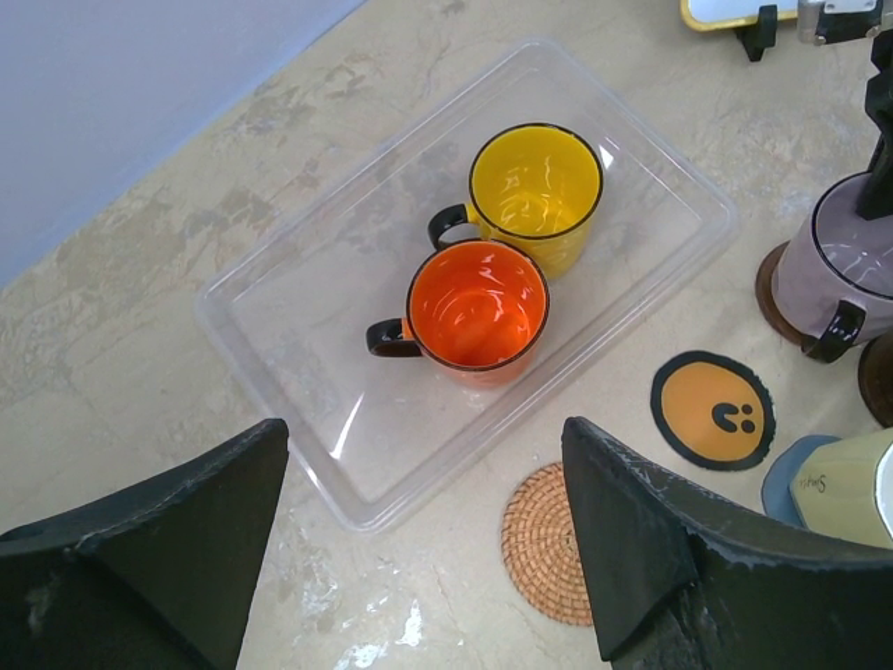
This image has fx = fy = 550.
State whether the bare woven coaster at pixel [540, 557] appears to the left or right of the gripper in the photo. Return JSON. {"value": "right"}
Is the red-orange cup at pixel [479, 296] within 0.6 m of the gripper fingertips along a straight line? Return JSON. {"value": true}
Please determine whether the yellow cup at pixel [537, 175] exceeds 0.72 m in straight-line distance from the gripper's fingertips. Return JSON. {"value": false}
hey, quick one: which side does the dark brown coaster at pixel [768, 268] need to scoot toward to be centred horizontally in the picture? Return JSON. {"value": "left"}
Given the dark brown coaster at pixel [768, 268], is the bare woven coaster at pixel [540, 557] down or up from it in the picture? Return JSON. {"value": "down"}
